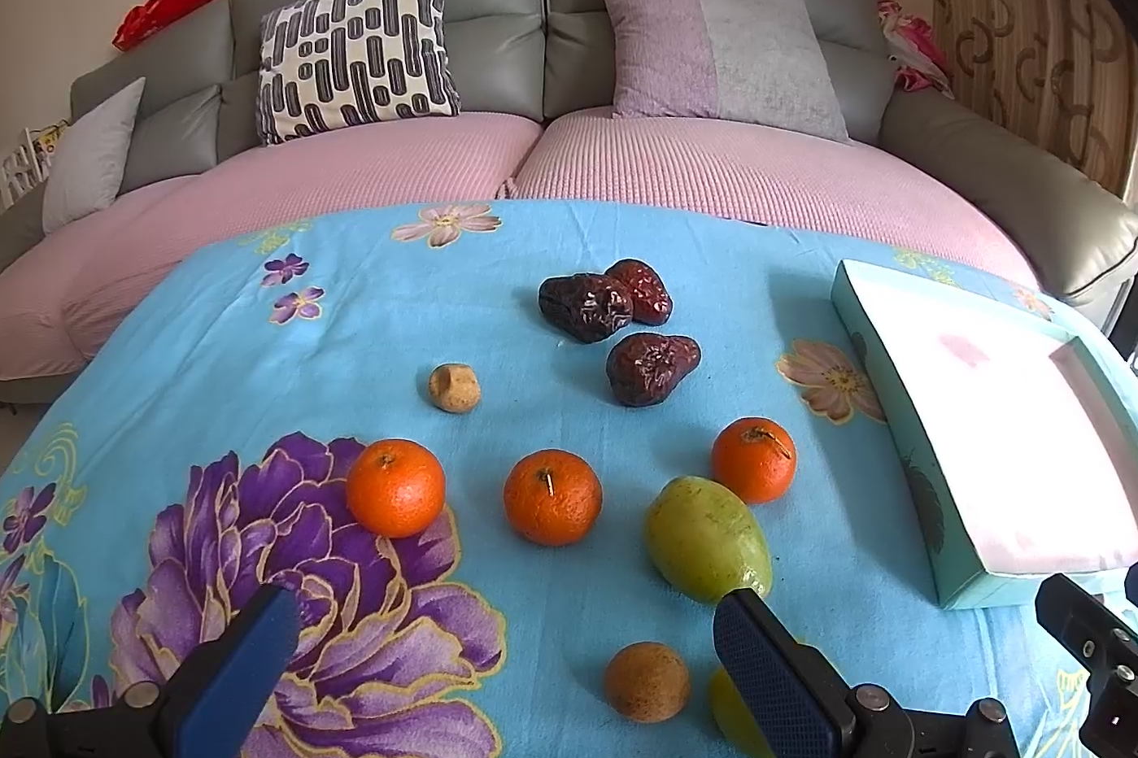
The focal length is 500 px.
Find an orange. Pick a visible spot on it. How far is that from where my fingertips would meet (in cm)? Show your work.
Where the fingertips would meet: at (501, 572), depth: about 13.1 cm
Orange: at (550, 491), depth: about 17.0 cm
Forward = object depth - fingertip depth = 17.0 - 13.1 = 3.9 cm
Right of the fingertips: about 1.7 cm
Down from the fingertips: about -1.8 cm
Distance = sqrt(forward^2 + right^2 + down^2) = sqrt(3.9^2 + 1.7^2 + (-1.8)^2) = 4.6 cm
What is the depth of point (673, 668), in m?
0.131
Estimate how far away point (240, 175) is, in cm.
62.7
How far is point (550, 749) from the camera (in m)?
0.133
